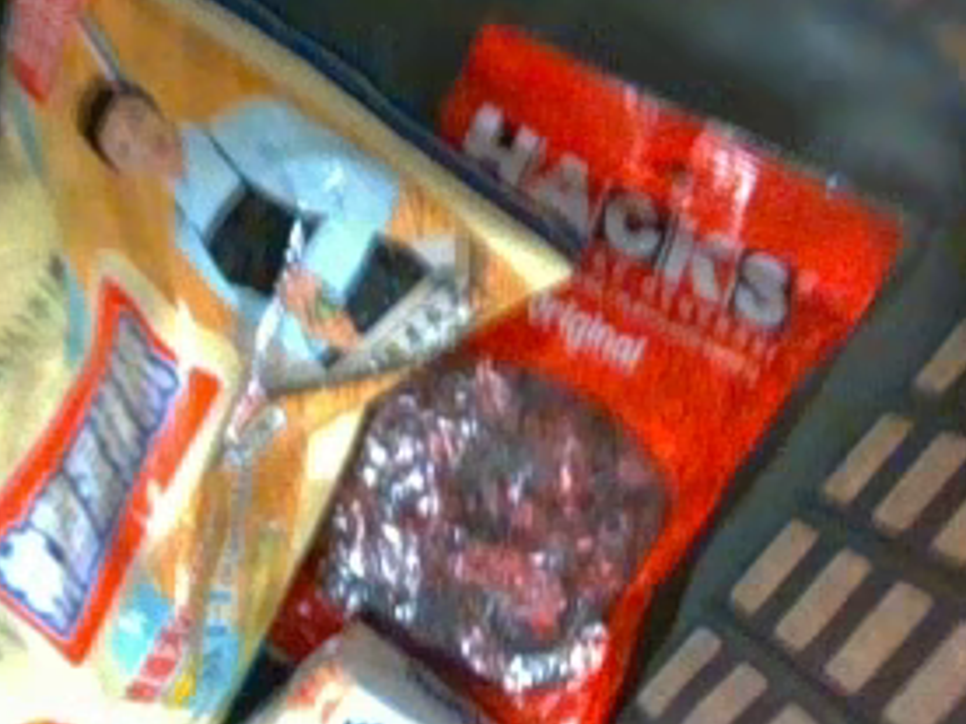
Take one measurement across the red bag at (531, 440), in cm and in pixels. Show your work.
True span ~ 14.5 cm
Edge pixels: (420, 652), (701, 120)
Span in pixels = sqrt((701 - 420)**2 + (652 - 120)**2) = 602 px
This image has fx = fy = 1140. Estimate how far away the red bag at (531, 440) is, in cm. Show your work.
Distance from the camera = focal length * true span / span in pixels = 1140 * 14.5 / 602 = 27.5 cm
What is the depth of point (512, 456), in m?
0.270
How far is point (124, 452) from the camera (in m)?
0.245
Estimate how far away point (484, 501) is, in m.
0.272
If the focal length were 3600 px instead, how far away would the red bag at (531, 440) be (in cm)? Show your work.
Distance from the camera = focal length * true span / span in pixels = 3600 * 14.5 / 602 = 86.7 cm
